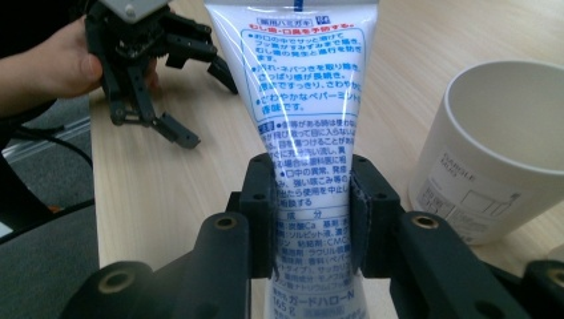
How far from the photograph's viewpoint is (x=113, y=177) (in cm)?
27.0

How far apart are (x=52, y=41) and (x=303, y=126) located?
0.900 ft

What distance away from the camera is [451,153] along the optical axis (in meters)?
0.14

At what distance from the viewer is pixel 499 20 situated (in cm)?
33.3

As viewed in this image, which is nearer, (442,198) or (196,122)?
(442,198)

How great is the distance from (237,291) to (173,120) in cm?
22.6

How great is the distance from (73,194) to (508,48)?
51.34 inches

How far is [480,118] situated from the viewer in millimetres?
190

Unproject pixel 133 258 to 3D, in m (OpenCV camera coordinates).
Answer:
(-0.114, 0.076, 0.222)

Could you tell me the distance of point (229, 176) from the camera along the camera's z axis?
0.838 ft

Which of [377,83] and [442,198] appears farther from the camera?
[377,83]

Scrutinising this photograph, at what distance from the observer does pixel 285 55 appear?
90mm

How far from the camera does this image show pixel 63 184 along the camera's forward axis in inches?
43.73

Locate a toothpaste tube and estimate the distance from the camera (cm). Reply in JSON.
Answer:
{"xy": [306, 113], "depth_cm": 8.8}

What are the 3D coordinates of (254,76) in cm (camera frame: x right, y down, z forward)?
(-0.8, -2.6, 9.0)

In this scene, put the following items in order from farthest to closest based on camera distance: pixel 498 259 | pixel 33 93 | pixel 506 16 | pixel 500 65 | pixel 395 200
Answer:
pixel 506 16, pixel 33 93, pixel 498 259, pixel 500 65, pixel 395 200

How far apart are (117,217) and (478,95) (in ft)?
0.93

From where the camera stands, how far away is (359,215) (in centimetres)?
8.3
